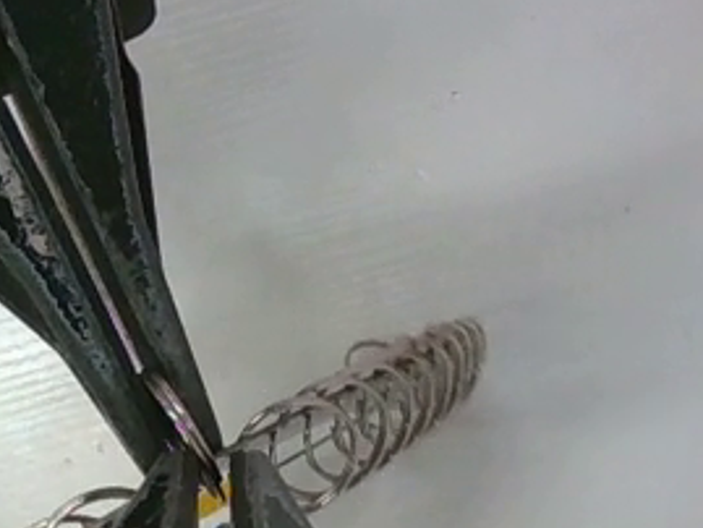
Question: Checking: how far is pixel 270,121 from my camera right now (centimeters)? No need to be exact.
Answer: The camera is 30 cm from pixel 270,121.

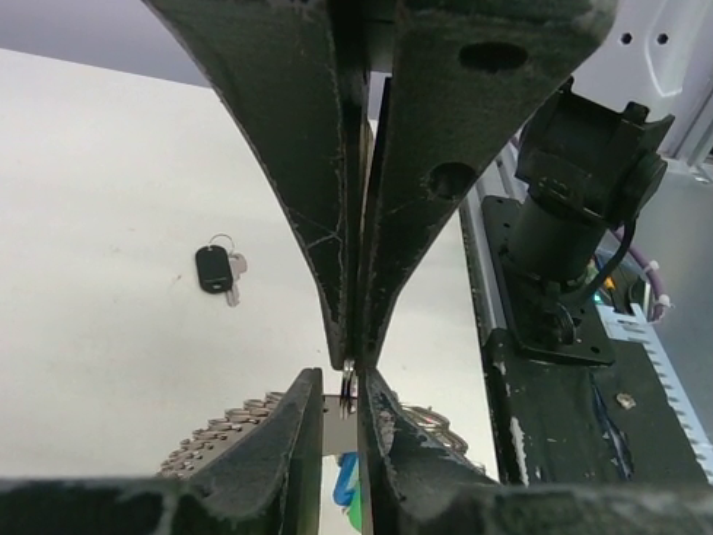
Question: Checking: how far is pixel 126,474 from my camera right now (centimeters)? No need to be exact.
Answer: The camera is 26 cm from pixel 126,474.

